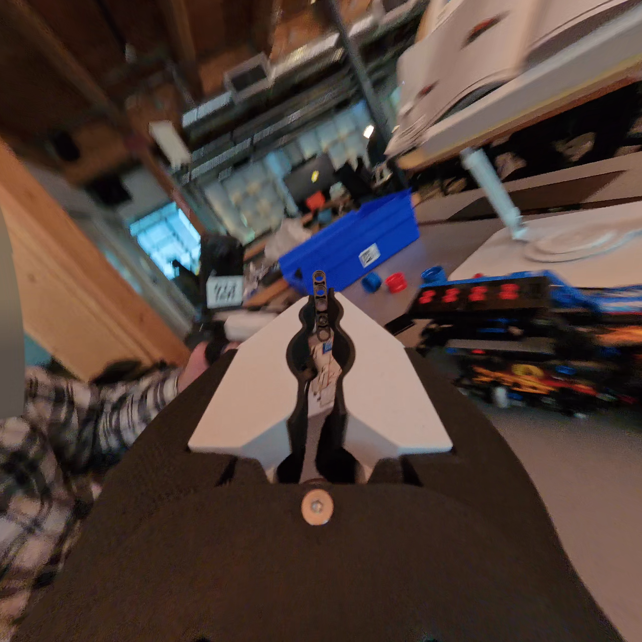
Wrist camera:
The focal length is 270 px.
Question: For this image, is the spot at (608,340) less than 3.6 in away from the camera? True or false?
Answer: false

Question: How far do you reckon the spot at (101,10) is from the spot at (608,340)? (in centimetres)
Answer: about 460.0 cm

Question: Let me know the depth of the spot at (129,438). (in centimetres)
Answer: about 33.3 cm

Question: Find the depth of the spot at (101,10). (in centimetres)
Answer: about 265.6 cm

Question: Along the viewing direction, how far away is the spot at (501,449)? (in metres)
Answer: about 0.063 m

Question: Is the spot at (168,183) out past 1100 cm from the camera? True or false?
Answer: false

